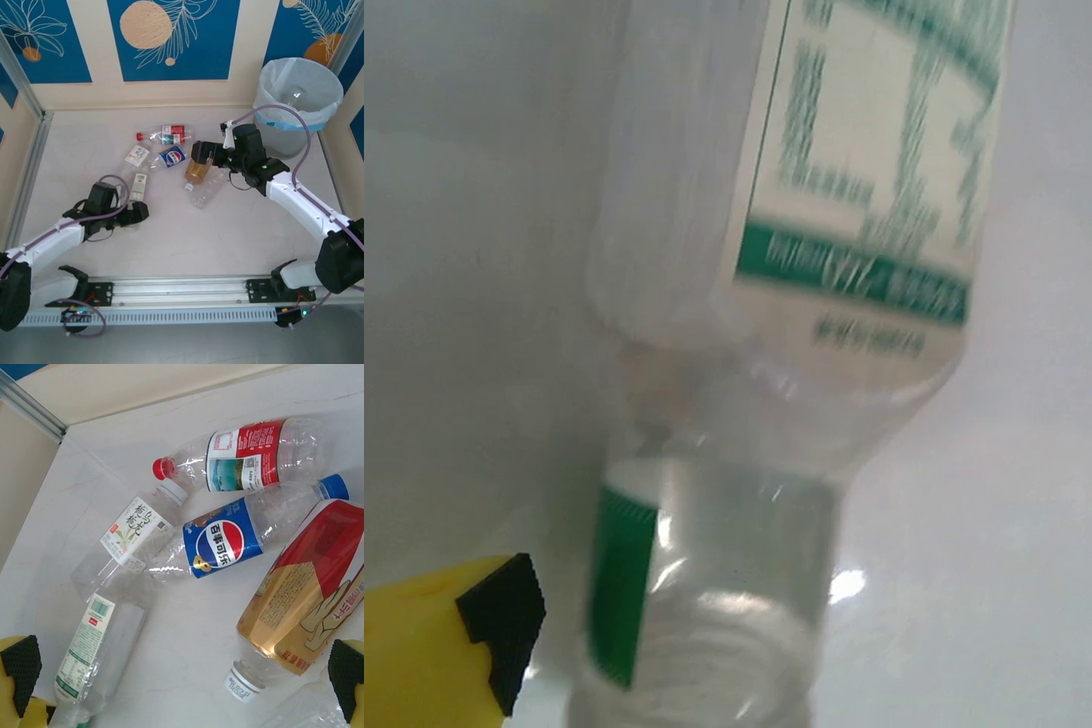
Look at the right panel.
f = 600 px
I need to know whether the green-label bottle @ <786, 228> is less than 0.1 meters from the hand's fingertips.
Yep.

